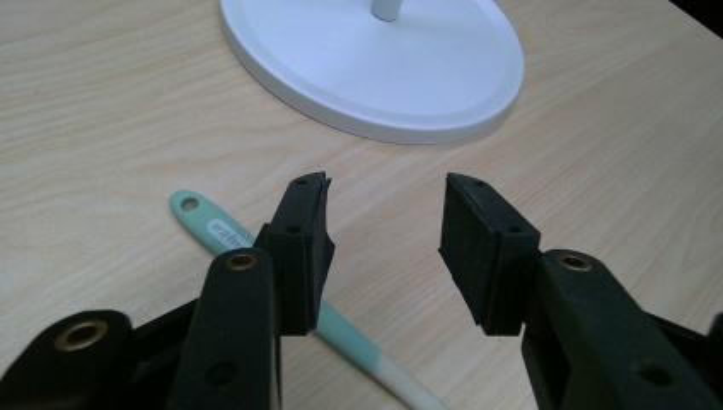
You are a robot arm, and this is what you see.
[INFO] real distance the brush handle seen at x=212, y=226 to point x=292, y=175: 4.7 cm
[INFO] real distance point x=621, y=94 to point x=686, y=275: 15.6 cm
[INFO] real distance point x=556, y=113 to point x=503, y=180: 8.8 cm
